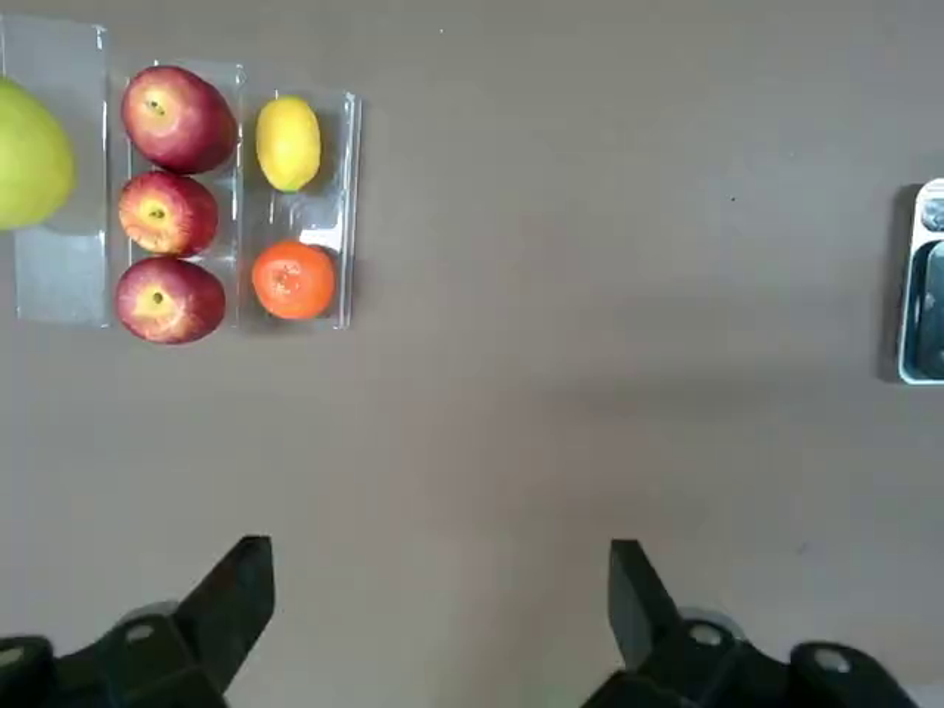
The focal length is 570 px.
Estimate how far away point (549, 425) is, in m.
0.621
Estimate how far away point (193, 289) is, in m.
0.484
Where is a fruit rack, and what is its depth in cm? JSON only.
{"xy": [341, 207], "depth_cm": 58.2}
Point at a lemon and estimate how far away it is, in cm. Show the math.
Pixel: (288, 143)
Edges: (289, 95), (289, 192)
Apparent size = 192 - 95 = 97 px
True size ~ 8.5 cm
Depth = focal length * true size / apparent size = 570 * 8.5 / 97 = 49.9 cm
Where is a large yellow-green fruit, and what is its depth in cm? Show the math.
Pixel: (30, 155)
Edges: (38, 101), (38, 223)
Apparent size = 223 - 101 = 122 px
True size ~ 8.7 cm
Depth = focal length * true size / apparent size = 570 * 8.7 / 122 = 40.6 cm
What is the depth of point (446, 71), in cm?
56.2
